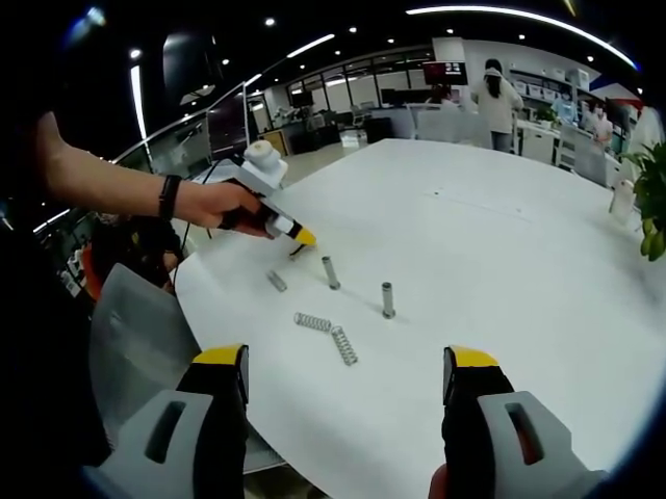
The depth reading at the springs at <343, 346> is 24.8 cm.
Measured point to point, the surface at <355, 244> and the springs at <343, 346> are 20.8 cm apart.
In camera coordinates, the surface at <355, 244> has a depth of 41.0 cm.
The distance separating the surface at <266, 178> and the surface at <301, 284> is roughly 17.7 cm.
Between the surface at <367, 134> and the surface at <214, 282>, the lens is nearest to the surface at <214, 282>.
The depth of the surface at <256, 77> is 384.0 cm.
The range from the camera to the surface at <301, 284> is 35.7 cm.
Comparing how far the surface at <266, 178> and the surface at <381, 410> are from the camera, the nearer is the surface at <381, 410>.
